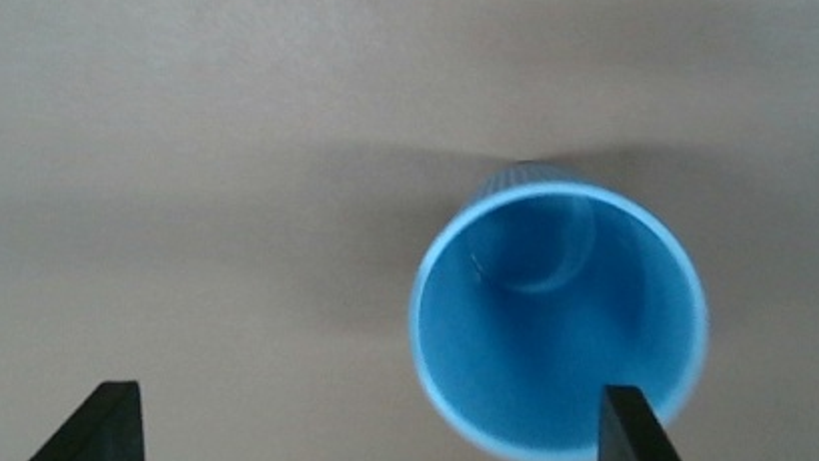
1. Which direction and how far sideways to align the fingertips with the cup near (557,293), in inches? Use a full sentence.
The side-to-side move that centers the gripper on the cup near (557,293) is 2.6 in to the right.
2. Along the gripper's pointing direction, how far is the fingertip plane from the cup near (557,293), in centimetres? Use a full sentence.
Projected onto the approach axis, the distance from the fingertips to the cup near (557,293) comes to 14.3 cm.
